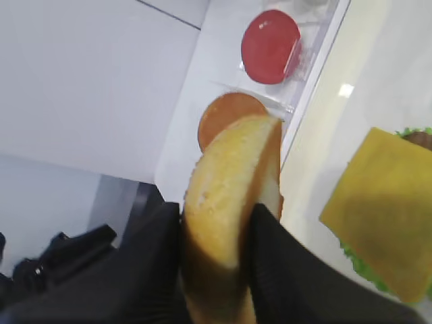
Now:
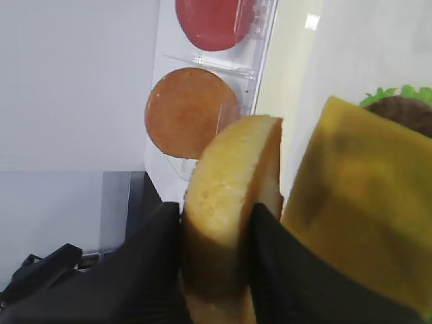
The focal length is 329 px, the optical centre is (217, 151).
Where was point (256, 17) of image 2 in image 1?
[300, 63]
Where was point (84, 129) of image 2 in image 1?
[108, 133]
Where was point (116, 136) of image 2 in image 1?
[135, 144]
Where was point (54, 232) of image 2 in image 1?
[41, 229]
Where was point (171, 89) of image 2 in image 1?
[225, 107]
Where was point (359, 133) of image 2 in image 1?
[394, 155]
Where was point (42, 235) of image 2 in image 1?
[29, 230]
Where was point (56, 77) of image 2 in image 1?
[95, 82]
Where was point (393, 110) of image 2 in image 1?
[420, 142]
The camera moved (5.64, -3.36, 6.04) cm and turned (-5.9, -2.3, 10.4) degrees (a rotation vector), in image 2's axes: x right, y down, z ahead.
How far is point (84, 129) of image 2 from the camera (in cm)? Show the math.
In image 1: (108, 133)
Lens distortion: small
Corrected for the turn = (108, 133) rotated by (5.9, 2.3, -10.4) degrees = (117, 118)
Shift in x = 117 - 84 = 33 px
Pixels from centre = 117 - 217 = -100 px
Depth = (focal length * move right - pixels from centre * move ahead) / shift = (329 * 5.64 - (-100) * 6.04) / 33 = (1855.56 - (-604)) / 33 = 2459.56 / 33 = 74.5 cm
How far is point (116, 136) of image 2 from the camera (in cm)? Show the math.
In image 1: (135, 144)
Lens distortion: small
Corrected for the turn = (135, 144) rotated by (5.9, 2.3, -10.4) degrees = (145, 124)
Shift in x = 145 - 116 = 29 px
Pixels from centre = 145 - 217 = -72 px
Depth = (focal length * move right - pixels from centre * move ahead) / shift = (329 * 5.64 - (-72) * 6.04) / 29 = (1855.56 - (-434.88)) / 29 = 2290.44 / 29 = 79.0 cm
